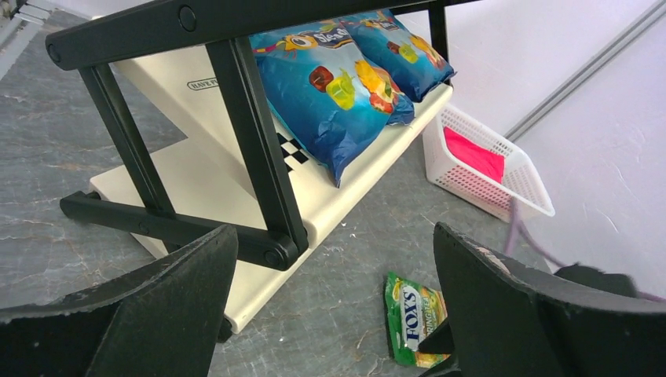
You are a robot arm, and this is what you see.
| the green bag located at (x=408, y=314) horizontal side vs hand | right |
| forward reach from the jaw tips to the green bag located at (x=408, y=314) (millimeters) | 98 |
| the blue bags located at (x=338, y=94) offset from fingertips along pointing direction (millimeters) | 179 |
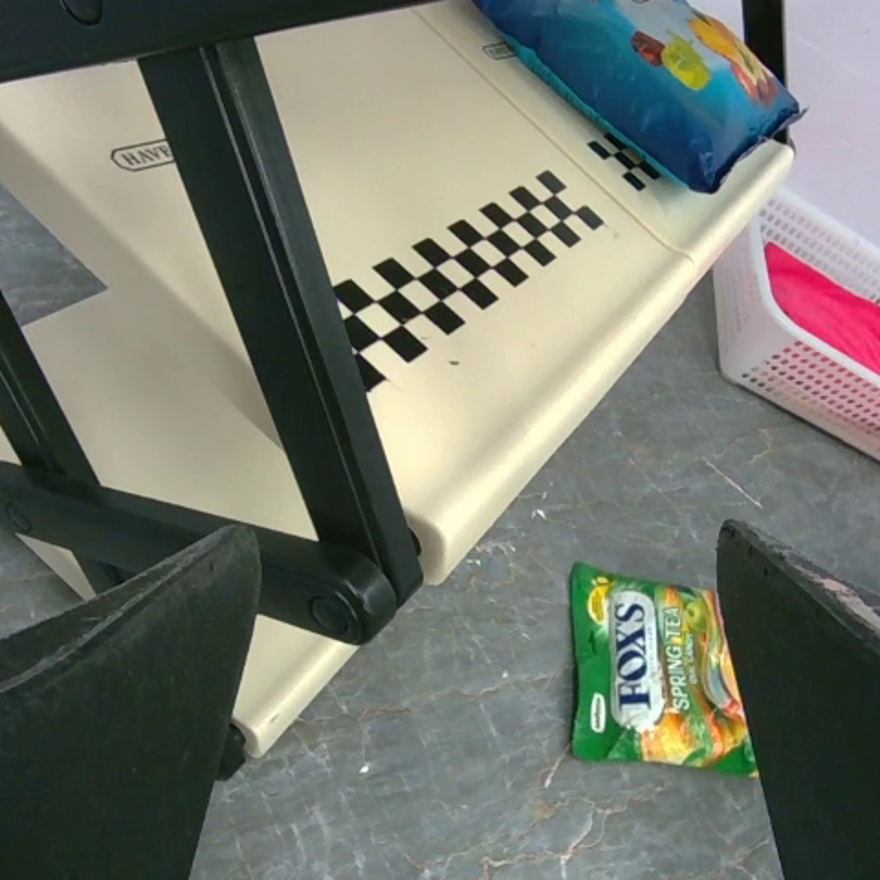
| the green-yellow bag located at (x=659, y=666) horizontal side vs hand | right |
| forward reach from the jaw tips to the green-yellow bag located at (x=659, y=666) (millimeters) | 134 |
